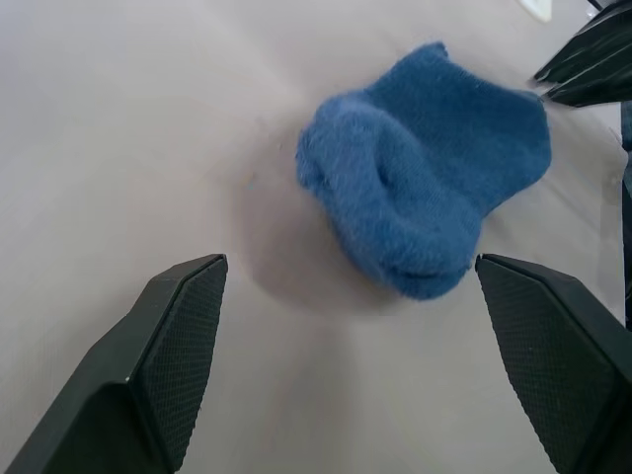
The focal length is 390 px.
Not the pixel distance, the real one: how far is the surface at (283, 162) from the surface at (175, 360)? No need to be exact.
They're about 10 cm apart.
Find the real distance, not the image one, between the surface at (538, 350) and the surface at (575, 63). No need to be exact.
My estimate is 17 cm.
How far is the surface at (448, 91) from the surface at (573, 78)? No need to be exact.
About 6 cm.
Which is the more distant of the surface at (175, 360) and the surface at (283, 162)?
The farther one is the surface at (283, 162).
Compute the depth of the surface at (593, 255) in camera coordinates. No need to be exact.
Approximately 23 cm.
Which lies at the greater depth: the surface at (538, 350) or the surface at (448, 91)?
The surface at (448, 91), I'd say.
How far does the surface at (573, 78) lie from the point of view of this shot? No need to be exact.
That's 18 cm.
